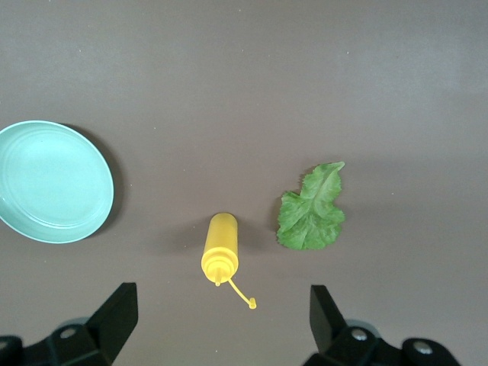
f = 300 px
the mint green plate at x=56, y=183 alignment move from the gripper axis - left 29.3 centimeters, up 2.5 centimeters
fingertips → the leaf - 35.7 centimeters
the yellow squeeze bottle depth from viewpoint - 36.6 centimeters
side shift to align with the yellow squeeze bottle - left 2.1 centimeters
the mint green plate along-axis offset from the jaw tips - 31.9 centimeters
